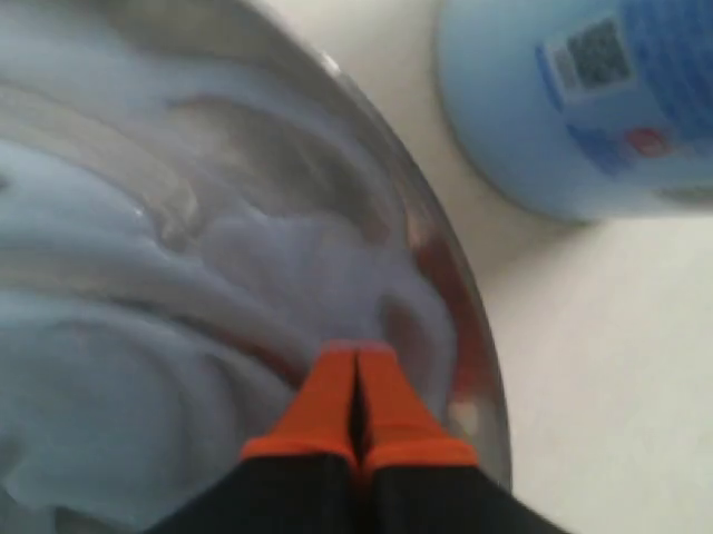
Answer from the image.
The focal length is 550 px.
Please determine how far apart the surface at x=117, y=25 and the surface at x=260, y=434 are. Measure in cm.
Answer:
Roughly 8.9 cm.
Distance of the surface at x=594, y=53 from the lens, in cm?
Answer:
The depth is 9.0 cm.
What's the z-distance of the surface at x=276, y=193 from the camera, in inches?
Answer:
The surface at x=276, y=193 sits about 4.7 in away.
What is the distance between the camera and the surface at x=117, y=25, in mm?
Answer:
I'd say 109 mm.
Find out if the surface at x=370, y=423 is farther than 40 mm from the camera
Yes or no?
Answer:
yes
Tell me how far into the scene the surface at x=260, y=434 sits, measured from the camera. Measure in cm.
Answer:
It's roughly 11.9 cm from the lens.
